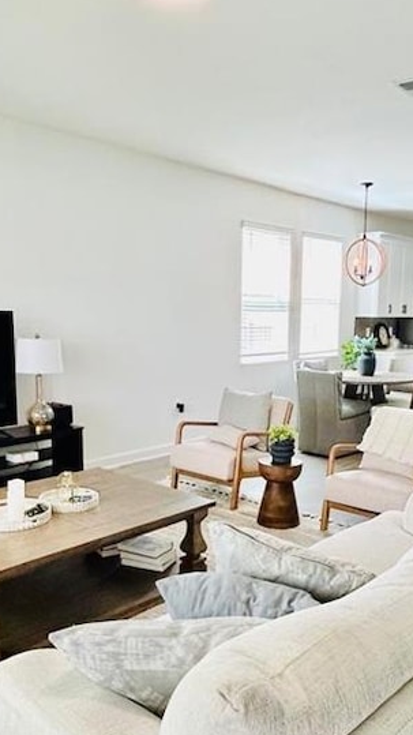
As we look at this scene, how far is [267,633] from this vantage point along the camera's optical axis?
1.09 metres

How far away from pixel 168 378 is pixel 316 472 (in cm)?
167

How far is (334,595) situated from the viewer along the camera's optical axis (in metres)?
1.50

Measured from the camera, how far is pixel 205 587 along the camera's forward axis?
1.51 meters

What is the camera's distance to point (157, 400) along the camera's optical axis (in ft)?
19.8

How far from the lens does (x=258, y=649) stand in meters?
1.02

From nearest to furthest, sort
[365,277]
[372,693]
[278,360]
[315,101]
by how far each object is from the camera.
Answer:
[372,693] → [315,101] → [365,277] → [278,360]

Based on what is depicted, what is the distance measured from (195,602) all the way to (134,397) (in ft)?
14.3

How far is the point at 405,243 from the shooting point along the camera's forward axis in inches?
350

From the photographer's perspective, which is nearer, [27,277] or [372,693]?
[372,693]

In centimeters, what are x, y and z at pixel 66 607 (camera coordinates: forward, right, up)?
(273, -60, -104)

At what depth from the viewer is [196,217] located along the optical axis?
6276mm

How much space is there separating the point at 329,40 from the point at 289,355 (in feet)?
15.4

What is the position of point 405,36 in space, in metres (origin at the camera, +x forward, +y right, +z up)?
(3.13, 0.96, 1.57)

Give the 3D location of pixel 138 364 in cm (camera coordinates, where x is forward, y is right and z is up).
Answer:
(582, -60, 0)

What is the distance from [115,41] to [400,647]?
3150mm

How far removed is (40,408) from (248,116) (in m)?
2.49

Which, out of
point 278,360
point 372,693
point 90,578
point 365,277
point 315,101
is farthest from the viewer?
point 278,360

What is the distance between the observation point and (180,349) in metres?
6.23

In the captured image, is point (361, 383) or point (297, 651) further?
point (361, 383)

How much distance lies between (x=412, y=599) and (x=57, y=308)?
4.33 meters

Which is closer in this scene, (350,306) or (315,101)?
(315,101)

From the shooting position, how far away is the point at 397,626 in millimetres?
1133
